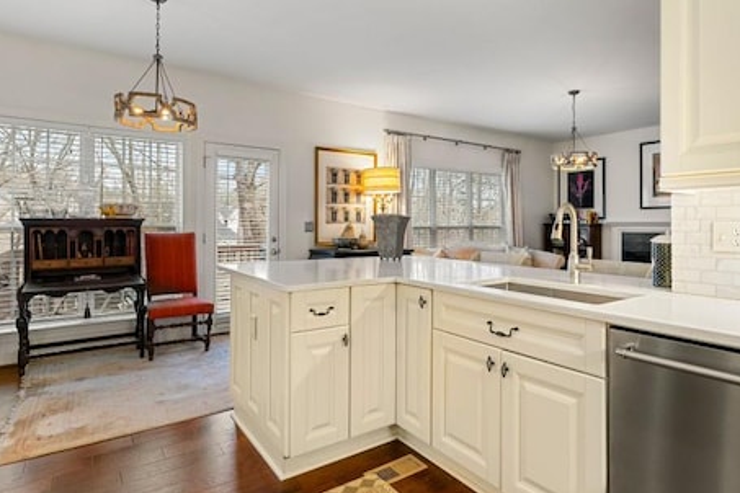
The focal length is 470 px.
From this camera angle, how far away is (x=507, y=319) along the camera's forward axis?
176 cm

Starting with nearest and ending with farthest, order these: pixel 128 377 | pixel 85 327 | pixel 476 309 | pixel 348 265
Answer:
pixel 476 309 < pixel 348 265 < pixel 128 377 < pixel 85 327

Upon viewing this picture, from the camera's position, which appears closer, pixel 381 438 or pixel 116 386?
pixel 381 438

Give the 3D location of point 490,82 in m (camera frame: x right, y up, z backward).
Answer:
(1.26, 1.71, -4.68)

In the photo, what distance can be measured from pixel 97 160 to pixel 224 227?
1.27m

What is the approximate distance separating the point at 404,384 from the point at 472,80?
11.3 feet

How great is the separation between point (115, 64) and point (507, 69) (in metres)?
3.54

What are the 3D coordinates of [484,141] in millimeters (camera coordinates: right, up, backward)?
(1767, 1633, -7021)

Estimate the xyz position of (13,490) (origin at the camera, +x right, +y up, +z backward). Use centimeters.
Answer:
(-151, -103, -214)

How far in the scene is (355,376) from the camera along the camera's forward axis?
7.37 ft

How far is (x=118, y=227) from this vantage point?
13.3 feet

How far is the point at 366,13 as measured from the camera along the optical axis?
10.4 ft

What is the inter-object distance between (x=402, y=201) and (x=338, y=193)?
0.94 m

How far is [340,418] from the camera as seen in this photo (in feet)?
7.32

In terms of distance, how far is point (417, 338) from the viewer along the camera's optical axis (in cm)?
221

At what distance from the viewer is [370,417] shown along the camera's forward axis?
231 cm

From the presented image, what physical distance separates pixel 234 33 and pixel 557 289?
303cm

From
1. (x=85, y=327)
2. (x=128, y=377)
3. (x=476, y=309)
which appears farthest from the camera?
(x=85, y=327)

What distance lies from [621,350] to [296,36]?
322 centimetres

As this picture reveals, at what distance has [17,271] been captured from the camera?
401 centimetres

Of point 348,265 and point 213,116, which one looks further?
point 213,116

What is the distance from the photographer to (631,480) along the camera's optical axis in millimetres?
1407
